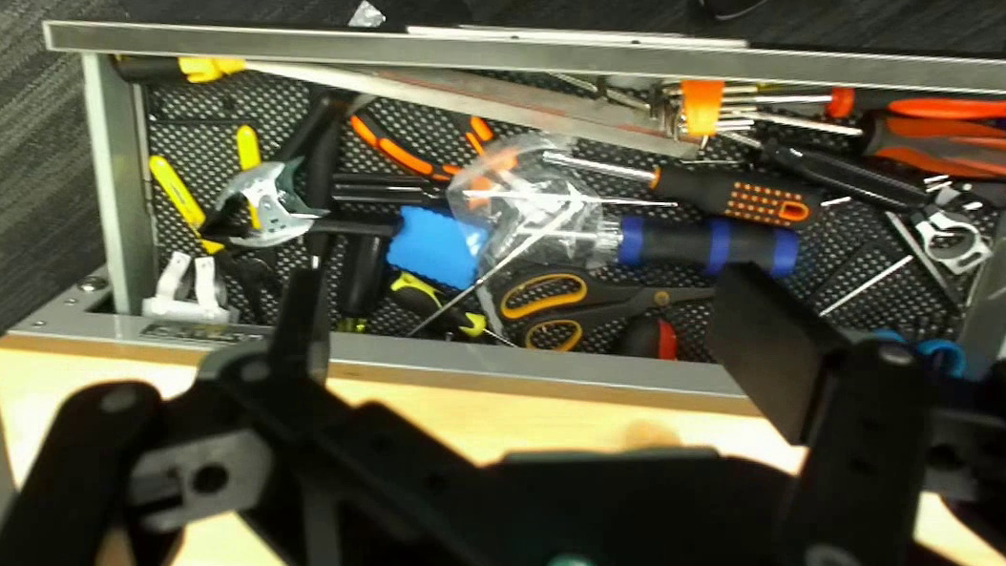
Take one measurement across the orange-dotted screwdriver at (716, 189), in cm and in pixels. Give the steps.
Real size ≈ 20.8 cm
Endpoints: (544, 157), (819, 209)
Size in the image = √((819 - 544)² + (209 - 157)²) = 280 px
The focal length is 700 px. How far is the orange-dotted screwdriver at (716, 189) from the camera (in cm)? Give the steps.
Depth = focal length · real size / size in the image = 700 · 20.8 / 280 = 52.0 cm
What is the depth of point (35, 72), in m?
1.33
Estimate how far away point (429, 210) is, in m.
0.53
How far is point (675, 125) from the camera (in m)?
0.51
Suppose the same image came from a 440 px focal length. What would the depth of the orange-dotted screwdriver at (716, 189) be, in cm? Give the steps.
Depth = focal length · real size / size in the image = 440 · 20.8 / 280 = 32.7 cm
